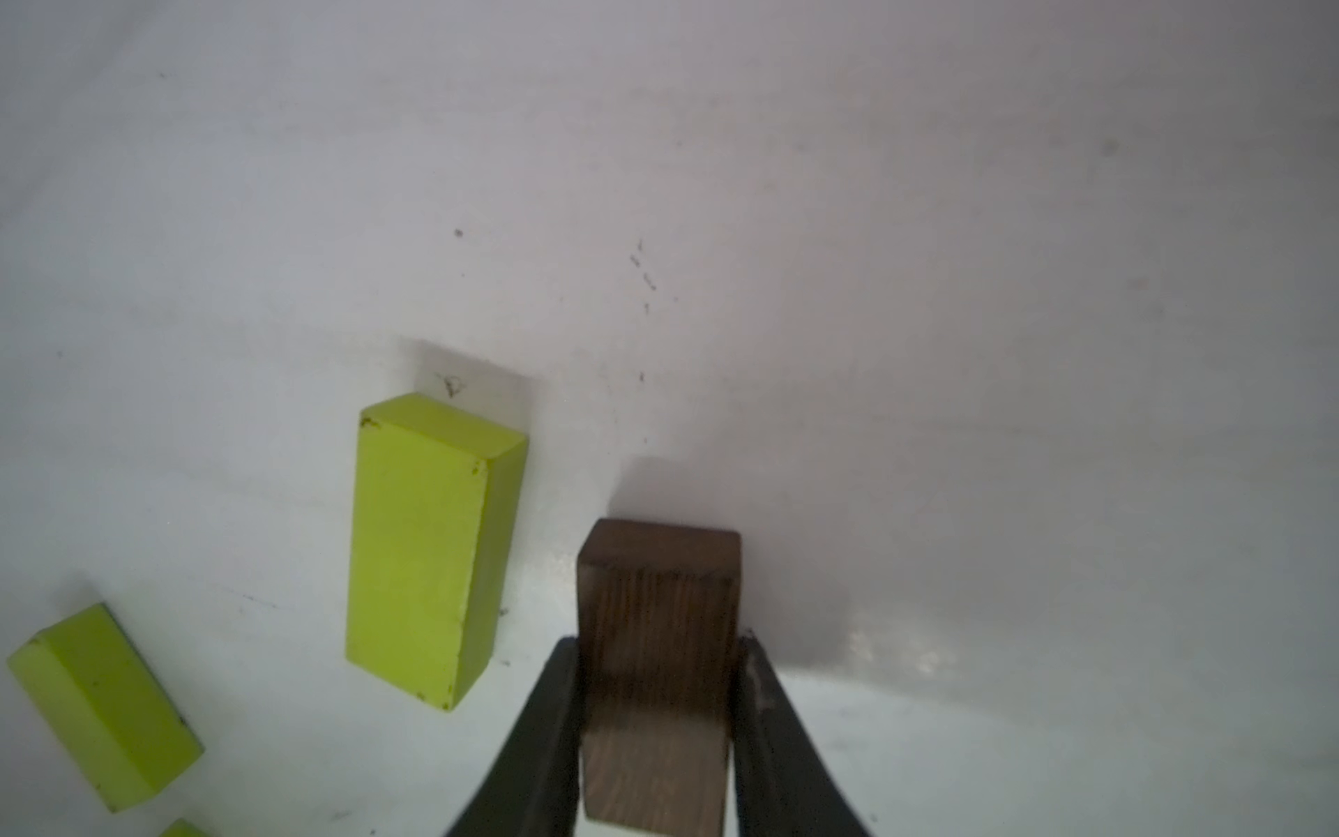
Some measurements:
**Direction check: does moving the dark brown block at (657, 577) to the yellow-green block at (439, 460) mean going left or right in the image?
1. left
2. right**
1

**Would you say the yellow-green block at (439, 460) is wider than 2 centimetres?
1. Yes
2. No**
1

